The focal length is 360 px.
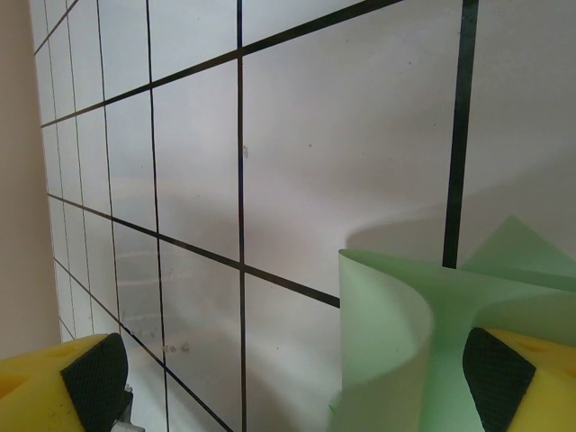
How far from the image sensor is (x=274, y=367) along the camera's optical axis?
16.5 centimetres

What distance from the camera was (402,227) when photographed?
0.360ft

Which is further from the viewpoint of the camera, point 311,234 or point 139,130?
point 139,130

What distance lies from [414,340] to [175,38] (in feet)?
0.649

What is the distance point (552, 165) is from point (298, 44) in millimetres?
94

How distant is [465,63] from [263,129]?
84mm

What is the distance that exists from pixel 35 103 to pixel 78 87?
250 millimetres

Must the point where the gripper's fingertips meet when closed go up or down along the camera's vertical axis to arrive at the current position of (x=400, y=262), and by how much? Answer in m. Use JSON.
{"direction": "up", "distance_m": 0.021}

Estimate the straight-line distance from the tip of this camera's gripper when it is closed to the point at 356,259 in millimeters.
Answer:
43

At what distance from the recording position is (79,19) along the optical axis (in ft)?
1.087

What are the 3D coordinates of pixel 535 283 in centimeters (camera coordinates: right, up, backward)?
(6.0, -1.5, -8.5)

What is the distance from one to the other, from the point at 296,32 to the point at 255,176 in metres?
0.061

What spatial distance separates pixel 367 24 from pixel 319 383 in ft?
0.435

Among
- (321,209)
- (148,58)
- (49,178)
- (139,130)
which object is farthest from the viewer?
(49,178)

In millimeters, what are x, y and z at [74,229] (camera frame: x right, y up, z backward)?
(-262, -11, -434)

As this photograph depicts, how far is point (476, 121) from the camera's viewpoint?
0.298ft

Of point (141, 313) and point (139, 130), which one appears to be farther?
point (141, 313)

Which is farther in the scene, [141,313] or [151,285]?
[141,313]

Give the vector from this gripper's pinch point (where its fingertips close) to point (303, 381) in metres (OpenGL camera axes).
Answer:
(0.005, -0.034, -0.058)

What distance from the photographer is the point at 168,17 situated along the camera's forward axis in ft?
0.671

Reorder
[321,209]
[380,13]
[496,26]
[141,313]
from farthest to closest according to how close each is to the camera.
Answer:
[141,313] > [321,209] > [380,13] > [496,26]

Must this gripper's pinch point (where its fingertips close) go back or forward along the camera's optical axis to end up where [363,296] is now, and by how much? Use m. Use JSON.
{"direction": "forward", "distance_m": 0.030}

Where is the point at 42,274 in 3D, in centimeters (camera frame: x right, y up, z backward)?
(-39.7, -8.9, -57.1)

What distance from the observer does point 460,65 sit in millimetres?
92

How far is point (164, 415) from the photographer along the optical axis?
0.274 m

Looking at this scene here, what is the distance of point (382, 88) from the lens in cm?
11.0

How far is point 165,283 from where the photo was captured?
24.7cm
